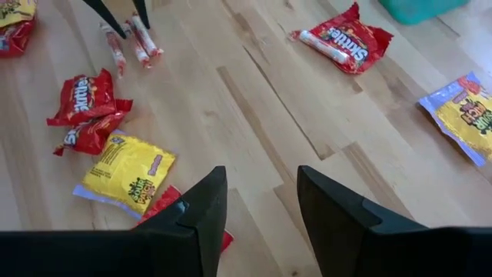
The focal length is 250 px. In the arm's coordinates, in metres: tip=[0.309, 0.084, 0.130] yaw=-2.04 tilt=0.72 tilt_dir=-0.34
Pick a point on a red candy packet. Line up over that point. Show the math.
Red candy packet: at (88, 97)
Spot straight below the gripper: (272, 207)
Offset right in the image: about -0.197 m
Offset up in the image: about 0.114 m
Image right, in the arm's axes = (cos(yaw), sin(yaw)) = (cos(-2.04), sin(-2.04)) = (-0.452, -0.892)
Image up, in the arm's axes = (-sin(yaw), cos(yaw)) = (0.892, -0.452)
Move = offset right * image right + offset up * image up = -0.197 * (-0.452, -0.892) + 0.114 * (0.892, -0.452) = (0.191, 0.124) m
Goal = tip + move = (0.309, 0.084) + (0.191, 0.124) = (0.500, 0.208) m
Length of the move = sqrt(0.191^2 + 0.124^2) = 0.228 m
Already lined up (within 0.02 m)? 0.228 >= 0.02, so no
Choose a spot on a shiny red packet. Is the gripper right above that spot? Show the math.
Shiny red packet: at (86, 138)
Spot straight below the gripper: (272, 207)
Offset right in the image: about -0.181 m
Offset up in the image: about 0.064 m
Image right, in the arm's axes = (cos(yaw), sin(yaw)) = (cos(-2.04), sin(-2.04)) = (-0.452, -0.892)
Image up, in the arm's axes = (-sin(yaw), cos(yaw)) = (0.892, -0.452)
Move = offset right * image right + offset up * image up = -0.181 * (-0.452, -0.892) + 0.064 * (0.892, -0.452) = (0.139, 0.133) m
Goal = tip + move = (0.309, 0.084) + (0.139, 0.133) = (0.448, 0.217) m
Length of the move = sqrt(0.139^2 + 0.133^2) = 0.192 m
Lined up (within 0.02 m)? 0.192 >= 0.02, so no
